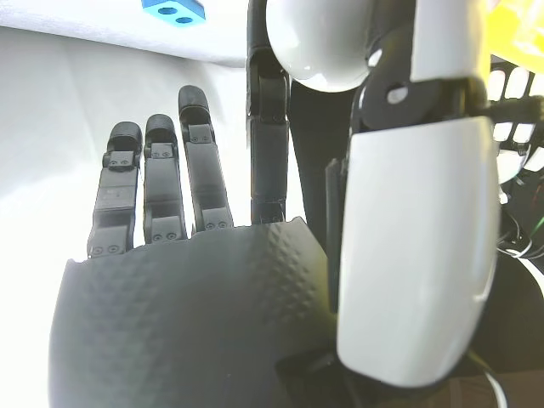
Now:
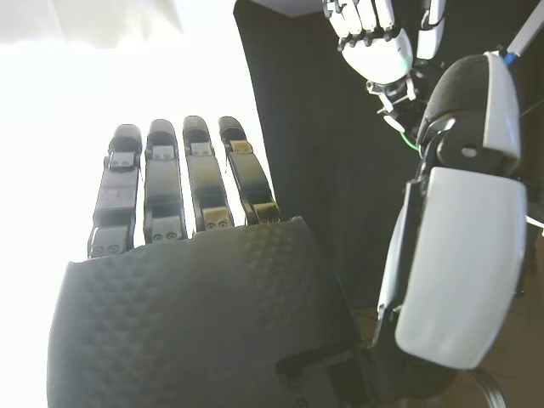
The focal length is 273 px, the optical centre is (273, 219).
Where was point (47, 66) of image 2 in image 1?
[57, 208]
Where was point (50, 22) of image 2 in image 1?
[61, 153]
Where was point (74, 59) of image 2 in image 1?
[90, 191]
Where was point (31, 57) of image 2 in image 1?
[38, 202]
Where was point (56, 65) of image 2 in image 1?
[68, 205]
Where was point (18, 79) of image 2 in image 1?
[21, 233]
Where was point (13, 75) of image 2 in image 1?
[14, 230]
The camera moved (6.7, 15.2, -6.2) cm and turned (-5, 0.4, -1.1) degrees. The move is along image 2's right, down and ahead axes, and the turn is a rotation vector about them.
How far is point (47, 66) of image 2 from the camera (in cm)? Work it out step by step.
Match in image 1: (57, 208)
Lens distortion: too large to triangulate
Estimated depth: about 31.4 cm
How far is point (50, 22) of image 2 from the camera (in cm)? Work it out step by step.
Match in image 1: (61, 153)
Lens distortion: too large to triangulate
Estimated depth: about 30.9 cm
